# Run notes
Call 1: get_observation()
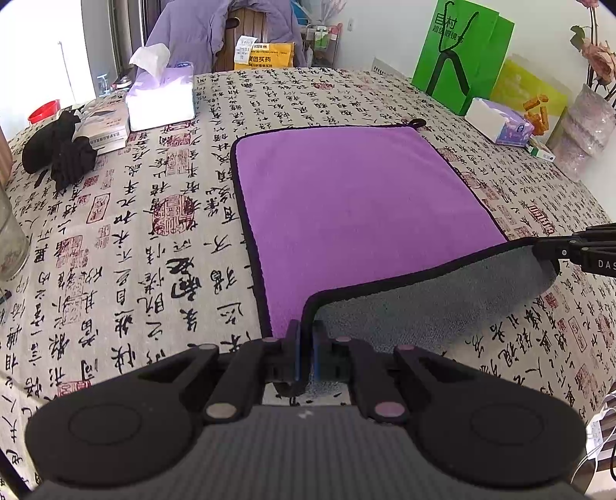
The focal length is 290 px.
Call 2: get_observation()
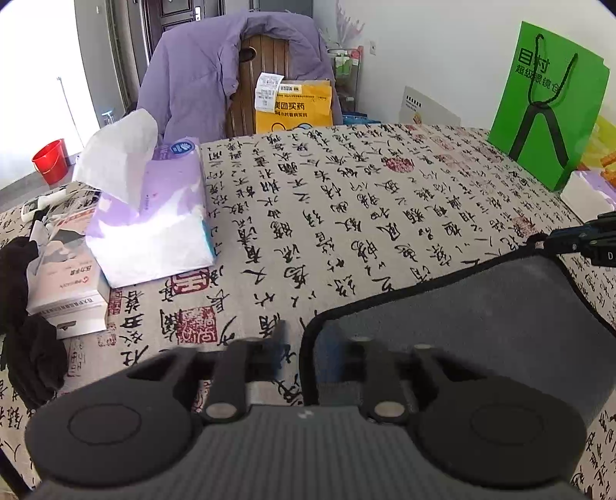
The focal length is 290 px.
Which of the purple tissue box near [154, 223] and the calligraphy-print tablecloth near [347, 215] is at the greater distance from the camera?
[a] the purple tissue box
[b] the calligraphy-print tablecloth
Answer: [b] the calligraphy-print tablecloth
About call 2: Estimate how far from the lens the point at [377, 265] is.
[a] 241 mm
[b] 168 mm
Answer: [a] 241 mm
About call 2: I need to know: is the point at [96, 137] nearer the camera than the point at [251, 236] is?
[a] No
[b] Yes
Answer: [b] Yes
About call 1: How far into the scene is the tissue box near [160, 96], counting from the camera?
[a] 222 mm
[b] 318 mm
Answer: [b] 318 mm
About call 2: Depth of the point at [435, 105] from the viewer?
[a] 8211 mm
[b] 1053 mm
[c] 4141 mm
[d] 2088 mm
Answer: [b] 1053 mm
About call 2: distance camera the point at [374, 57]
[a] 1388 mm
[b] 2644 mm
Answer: [a] 1388 mm
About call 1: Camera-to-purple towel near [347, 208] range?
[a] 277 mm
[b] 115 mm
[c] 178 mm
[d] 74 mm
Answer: [a] 277 mm
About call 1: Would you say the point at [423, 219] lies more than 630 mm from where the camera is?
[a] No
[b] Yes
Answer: [a] No
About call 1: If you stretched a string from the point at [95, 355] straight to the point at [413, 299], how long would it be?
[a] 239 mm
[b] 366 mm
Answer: [a] 239 mm
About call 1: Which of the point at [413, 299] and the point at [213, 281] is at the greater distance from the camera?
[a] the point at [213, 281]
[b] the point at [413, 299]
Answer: [a] the point at [213, 281]
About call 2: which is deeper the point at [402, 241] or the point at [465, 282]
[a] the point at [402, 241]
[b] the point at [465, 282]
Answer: [a] the point at [402, 241]
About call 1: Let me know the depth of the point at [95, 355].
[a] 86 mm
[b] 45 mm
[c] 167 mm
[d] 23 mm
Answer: [c] 167 mm
